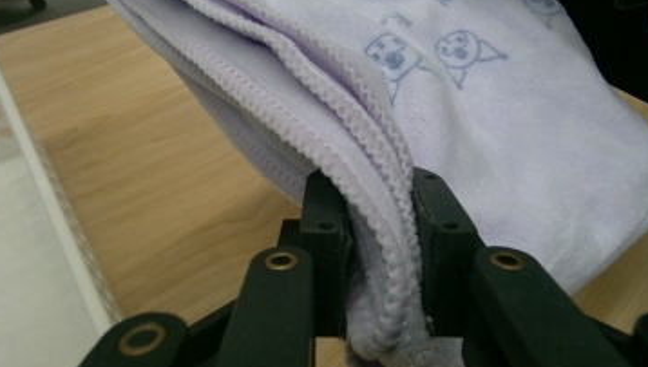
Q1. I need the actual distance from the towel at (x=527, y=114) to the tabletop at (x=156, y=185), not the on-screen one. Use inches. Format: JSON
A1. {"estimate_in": 9.4}

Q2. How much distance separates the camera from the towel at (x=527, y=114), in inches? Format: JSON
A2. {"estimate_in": 6.2}

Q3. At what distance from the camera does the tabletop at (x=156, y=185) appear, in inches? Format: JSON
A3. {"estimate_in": 11.1}

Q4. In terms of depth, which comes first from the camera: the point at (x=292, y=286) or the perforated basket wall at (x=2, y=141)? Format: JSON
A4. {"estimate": "point at (x=292, y=286)"}

